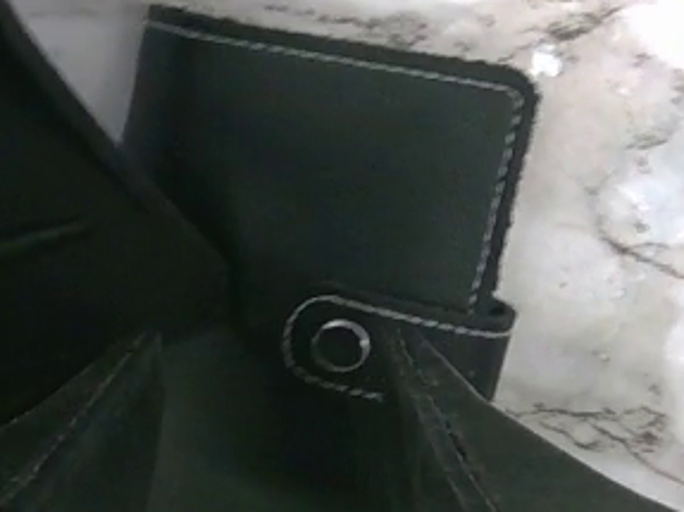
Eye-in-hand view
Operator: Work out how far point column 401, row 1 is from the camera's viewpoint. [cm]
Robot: I'd say 17.8 centimeters.
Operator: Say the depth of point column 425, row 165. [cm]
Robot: That's 16.3 centimeters.
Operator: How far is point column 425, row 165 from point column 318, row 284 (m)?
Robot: I'd say 0.029 meters.
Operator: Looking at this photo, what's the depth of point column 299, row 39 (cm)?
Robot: Its depth is about 16.2 centimeters.
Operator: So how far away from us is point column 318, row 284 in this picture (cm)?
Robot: Looks like 16.8 centimeters.
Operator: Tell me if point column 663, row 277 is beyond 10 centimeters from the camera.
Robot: Yes
